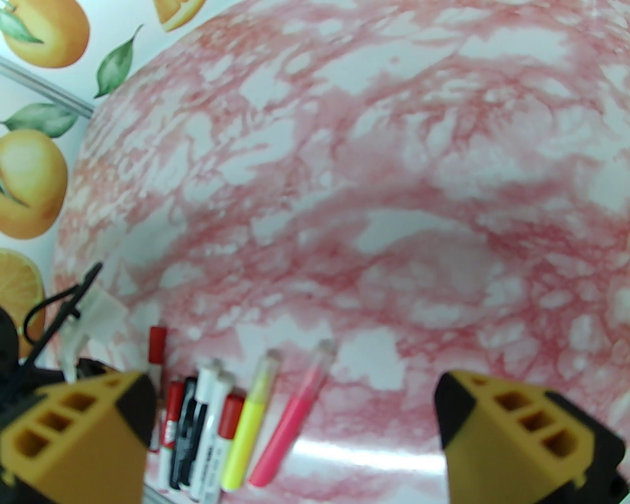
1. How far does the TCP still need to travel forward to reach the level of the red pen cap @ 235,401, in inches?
3.3 inches.
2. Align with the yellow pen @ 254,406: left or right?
Left.
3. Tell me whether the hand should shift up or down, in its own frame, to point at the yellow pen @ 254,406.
Down.
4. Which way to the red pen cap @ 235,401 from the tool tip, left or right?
Left.
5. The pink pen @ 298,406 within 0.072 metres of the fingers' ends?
No.
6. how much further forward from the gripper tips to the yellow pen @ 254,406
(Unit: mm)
77 millimetres.
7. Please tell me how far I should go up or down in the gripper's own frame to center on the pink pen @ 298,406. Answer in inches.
Down by 4.1 inches.
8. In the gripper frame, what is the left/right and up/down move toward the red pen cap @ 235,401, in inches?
Left by 1.9 inches / down by 5.1 inches.
